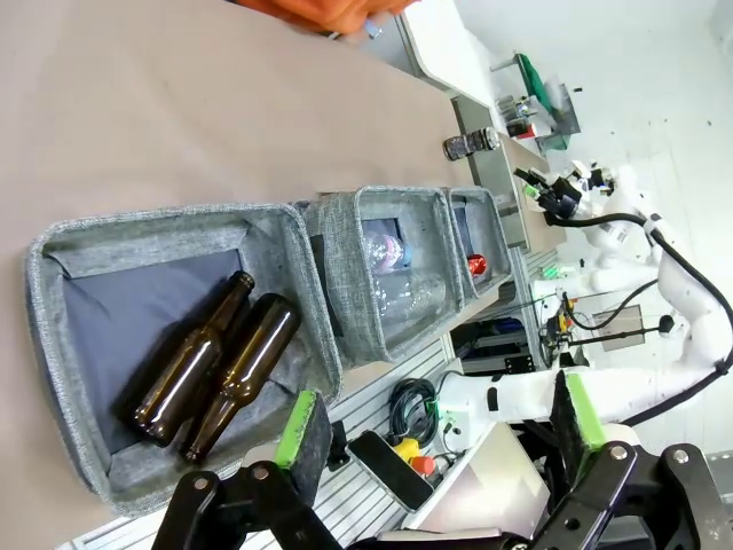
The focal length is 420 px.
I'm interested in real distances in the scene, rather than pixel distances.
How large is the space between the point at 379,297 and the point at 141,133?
42.3 cm

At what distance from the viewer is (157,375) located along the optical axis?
1.072 ft

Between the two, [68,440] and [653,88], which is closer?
[68,440]

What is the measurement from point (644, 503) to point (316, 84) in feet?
2.266

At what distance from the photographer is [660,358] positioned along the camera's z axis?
3076mm

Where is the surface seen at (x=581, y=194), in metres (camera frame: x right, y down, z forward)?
(0.533, -0.215, 0.922)

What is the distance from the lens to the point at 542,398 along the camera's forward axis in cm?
84.8

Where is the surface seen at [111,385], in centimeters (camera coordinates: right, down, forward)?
(-22.9, 9.4, 31.7)

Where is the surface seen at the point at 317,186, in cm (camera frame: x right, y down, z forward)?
(-7.1, -13.8, 59.3)

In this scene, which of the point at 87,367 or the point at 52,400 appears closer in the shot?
the point at 52,400

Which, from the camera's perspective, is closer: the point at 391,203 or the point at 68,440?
the point at 68,440

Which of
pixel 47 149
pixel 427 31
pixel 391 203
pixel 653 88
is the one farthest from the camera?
pixel 653 88

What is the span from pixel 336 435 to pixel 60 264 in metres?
0.561

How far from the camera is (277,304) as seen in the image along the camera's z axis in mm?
435

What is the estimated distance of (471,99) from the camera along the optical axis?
53.71 inches

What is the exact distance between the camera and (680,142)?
2.856 metres

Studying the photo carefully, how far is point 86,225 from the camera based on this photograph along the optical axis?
248 mm

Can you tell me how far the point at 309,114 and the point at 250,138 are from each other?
0.141 m

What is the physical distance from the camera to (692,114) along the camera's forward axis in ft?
8.970

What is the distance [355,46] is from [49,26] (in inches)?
23.90

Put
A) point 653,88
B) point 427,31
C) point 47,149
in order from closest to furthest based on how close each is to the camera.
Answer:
point 47,149 → point 427,31 → point 653,88

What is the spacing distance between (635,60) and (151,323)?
429.3cm

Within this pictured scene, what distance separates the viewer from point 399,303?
2.286 ft
